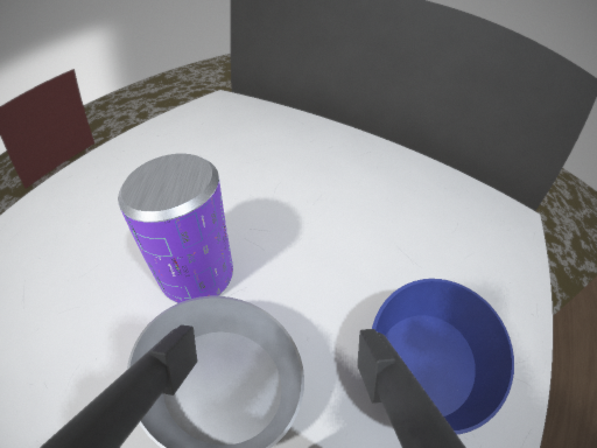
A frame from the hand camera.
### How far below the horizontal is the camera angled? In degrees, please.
~45°

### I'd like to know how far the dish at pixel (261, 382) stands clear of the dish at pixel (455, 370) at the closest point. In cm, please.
~4.4 cm

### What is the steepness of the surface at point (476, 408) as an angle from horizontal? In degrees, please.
~68°

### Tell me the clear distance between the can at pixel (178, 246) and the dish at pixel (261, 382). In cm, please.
~1.7 cm

